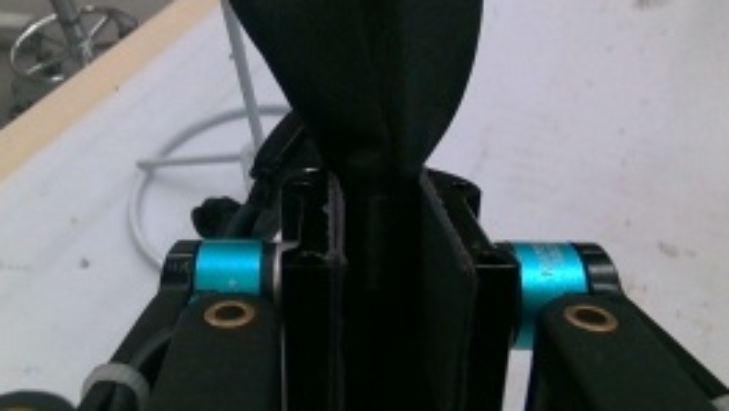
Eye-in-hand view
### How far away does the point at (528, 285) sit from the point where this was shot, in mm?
79 millimetres from the camera.

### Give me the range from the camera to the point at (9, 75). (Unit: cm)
It's about 151.4 centimetres away.

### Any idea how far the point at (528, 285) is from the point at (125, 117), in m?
I'd say 0.350 metres.

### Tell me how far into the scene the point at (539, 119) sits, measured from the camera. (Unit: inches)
Depth: 14.0 inches.

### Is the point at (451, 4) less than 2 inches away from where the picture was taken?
No

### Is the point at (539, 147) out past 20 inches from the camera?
No

